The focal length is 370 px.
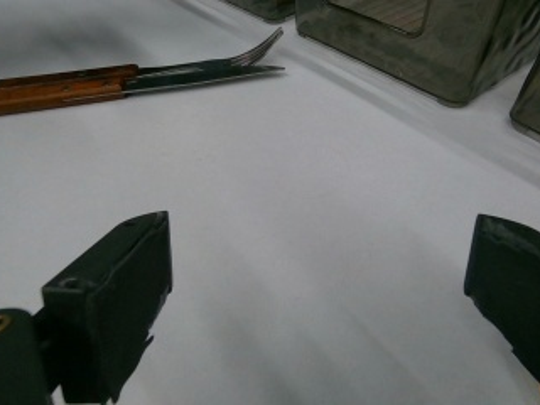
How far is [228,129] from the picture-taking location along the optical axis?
0.215 meters

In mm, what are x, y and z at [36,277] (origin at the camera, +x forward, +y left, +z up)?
(159, 100, -32)

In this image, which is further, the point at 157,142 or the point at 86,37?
the point at 86,37

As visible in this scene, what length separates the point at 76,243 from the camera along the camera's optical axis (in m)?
0.169

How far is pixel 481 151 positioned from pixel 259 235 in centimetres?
12.3

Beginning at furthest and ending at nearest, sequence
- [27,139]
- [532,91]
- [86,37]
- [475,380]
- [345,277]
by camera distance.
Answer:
[86,37], [27,139], [532,91], [345,277], [475,380]

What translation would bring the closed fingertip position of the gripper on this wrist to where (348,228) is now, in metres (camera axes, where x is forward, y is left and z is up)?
(0.048, -0.022, -0.005)

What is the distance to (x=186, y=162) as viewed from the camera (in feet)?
0.652

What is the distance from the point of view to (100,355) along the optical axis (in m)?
0.062

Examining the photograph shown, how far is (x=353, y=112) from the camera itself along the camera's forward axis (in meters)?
0.215

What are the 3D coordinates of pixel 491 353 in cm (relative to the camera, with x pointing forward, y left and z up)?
(12.1, -7.5, -5.1)

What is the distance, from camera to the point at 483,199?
0.164m

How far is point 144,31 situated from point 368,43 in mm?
197

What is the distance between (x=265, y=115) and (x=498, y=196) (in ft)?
0.429

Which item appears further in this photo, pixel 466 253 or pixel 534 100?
pixel 534 100

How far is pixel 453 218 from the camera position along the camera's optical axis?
0.521 ft

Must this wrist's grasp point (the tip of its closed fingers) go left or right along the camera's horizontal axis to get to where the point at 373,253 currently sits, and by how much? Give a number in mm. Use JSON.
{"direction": "right", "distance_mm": 31}

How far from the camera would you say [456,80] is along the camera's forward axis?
0.656 ft

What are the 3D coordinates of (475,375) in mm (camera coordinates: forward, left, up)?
(117, -67, -57)

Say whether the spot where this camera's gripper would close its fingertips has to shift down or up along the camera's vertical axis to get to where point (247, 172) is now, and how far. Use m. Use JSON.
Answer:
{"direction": "up", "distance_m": 0.022}

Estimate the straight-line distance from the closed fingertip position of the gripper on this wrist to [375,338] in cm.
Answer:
5.1

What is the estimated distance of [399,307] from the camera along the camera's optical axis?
13.4cm

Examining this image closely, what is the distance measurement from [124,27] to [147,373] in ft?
1.005

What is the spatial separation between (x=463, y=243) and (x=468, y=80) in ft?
0.330

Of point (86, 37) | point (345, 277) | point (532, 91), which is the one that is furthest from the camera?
point (86, 37)

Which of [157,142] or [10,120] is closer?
[157,142]
